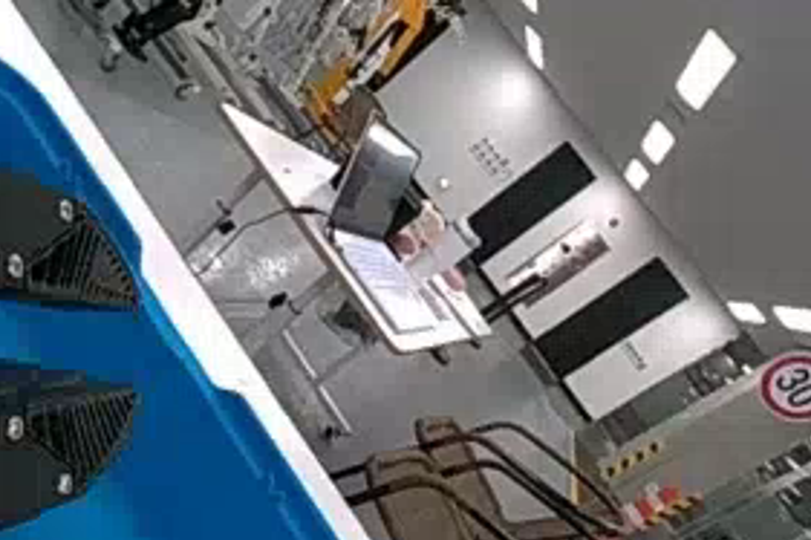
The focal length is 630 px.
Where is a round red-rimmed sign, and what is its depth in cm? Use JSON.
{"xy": [803, 382], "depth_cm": 407.6}
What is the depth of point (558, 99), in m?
7.62
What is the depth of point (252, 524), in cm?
28.5
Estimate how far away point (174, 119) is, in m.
3.13
